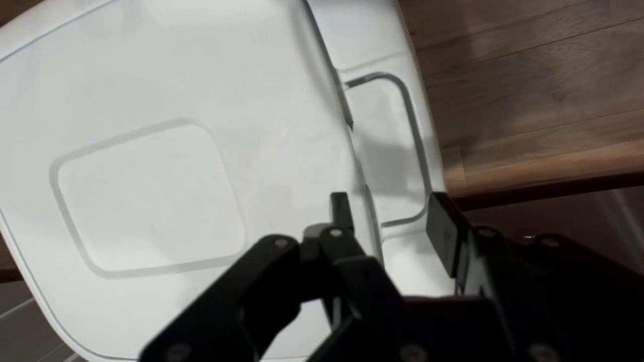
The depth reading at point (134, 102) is 0.249 meters.
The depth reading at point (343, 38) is 0.202 meters.
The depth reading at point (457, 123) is 0.690 meters.
